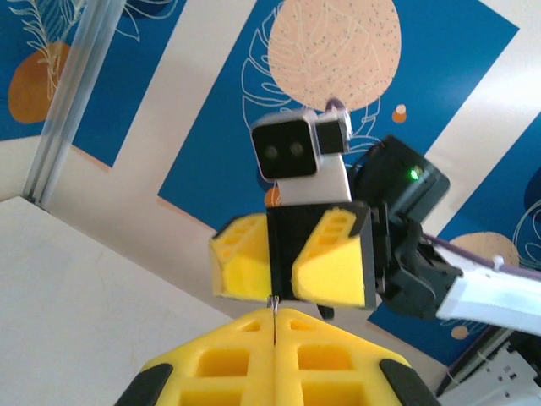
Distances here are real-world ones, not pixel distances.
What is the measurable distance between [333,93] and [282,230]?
463 millimetres

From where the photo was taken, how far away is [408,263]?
287 mm

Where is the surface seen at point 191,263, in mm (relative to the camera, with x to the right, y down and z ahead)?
(-180, 138, 753)

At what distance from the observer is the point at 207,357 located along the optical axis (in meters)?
0.070

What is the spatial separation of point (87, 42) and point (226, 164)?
0.339m

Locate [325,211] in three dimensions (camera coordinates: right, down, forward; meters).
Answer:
(0.036, 0.006, 0.218)

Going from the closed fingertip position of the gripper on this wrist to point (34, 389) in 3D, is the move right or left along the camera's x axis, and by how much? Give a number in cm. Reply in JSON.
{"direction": "left", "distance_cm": 29.2}

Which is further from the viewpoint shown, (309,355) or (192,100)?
(192,100)

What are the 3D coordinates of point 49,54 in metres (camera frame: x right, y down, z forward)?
(-0.383, -0.255, 0.568)

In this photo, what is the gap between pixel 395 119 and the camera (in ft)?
2.051

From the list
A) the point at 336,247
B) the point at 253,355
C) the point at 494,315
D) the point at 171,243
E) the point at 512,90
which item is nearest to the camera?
the point at 253,355

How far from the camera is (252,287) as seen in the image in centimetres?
19.0

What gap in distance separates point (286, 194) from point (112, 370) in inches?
16.51

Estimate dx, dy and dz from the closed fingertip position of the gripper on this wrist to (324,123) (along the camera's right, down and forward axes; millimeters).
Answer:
(32, -86, 119)

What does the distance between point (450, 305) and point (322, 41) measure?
1.610 ft

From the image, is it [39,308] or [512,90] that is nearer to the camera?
[39,308]

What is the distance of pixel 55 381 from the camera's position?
0.424m

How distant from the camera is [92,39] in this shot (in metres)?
0.612

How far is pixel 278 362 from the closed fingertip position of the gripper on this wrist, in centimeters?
3.0

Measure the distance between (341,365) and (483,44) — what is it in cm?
69.2

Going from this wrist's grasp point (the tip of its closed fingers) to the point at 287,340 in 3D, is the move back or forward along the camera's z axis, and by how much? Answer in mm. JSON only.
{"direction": "back", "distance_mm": 21}

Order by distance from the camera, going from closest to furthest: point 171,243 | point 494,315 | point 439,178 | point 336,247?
point 336,247 < point 439,178 < point 494,315 < point 171,243

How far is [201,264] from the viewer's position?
0.752 m

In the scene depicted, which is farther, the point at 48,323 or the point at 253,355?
the point at 48,323

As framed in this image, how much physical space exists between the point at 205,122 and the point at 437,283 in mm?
513

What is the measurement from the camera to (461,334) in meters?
0.738

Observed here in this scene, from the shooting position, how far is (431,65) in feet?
1.945
